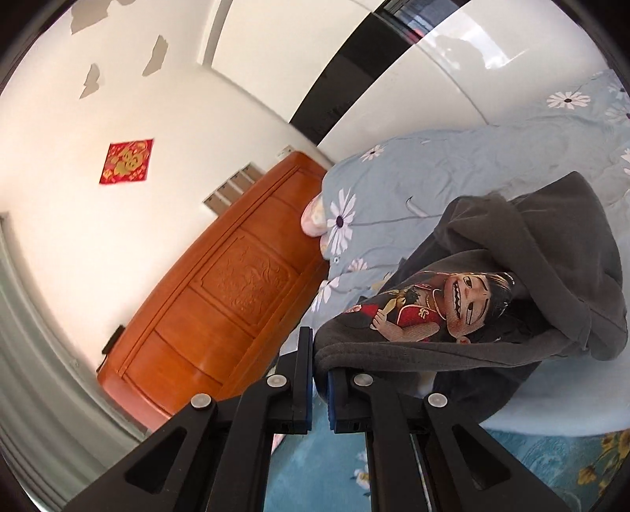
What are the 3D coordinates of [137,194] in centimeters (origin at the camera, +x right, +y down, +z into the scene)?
(-101.0, -43.7, 105.9)

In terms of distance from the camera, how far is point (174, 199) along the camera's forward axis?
45.75 inches

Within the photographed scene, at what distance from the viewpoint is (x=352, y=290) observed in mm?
723

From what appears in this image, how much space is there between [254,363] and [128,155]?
144.6cm

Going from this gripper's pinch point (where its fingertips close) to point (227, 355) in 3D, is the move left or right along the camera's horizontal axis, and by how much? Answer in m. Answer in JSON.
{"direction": "left", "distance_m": 0.380}

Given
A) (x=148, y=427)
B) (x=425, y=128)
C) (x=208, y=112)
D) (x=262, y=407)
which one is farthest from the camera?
(x=208, y=112)

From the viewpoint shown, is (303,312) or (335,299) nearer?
(335,299)

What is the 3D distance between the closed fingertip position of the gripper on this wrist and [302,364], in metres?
0.048

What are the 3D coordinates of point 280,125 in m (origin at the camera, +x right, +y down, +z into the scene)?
(-0.260, -1.115, 1.609)

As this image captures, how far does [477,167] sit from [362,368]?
84.9 cm

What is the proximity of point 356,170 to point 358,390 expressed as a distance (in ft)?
3.084

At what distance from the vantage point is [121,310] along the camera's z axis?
914mm

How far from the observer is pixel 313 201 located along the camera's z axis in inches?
47.21

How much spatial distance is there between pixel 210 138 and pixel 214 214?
582 mm

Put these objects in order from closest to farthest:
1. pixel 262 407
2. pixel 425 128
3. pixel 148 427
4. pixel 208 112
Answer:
pixel 262 407 < pixel 148 427 < pixel 425 128 < pixel 208 112

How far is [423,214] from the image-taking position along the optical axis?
70.3 cm

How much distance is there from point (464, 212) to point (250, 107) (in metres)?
1.814

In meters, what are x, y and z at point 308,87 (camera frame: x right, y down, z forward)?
(-0.040, -1.246, 1.296)

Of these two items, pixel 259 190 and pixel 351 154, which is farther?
pixel 351 154

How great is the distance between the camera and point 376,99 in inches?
44.74

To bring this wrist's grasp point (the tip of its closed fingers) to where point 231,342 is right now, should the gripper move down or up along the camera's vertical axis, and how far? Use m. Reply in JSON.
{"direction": "down", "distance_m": 0.278}

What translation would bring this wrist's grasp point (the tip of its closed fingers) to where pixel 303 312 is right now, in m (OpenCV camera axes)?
(-0.054, 0.173, 1.062)

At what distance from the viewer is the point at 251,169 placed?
141.9cm

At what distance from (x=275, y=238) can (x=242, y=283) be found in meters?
0.291

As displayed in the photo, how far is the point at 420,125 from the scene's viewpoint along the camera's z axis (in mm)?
1128

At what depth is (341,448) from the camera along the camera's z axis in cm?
41.6

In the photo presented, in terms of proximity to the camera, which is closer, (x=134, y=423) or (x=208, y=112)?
(x=134, y=423)
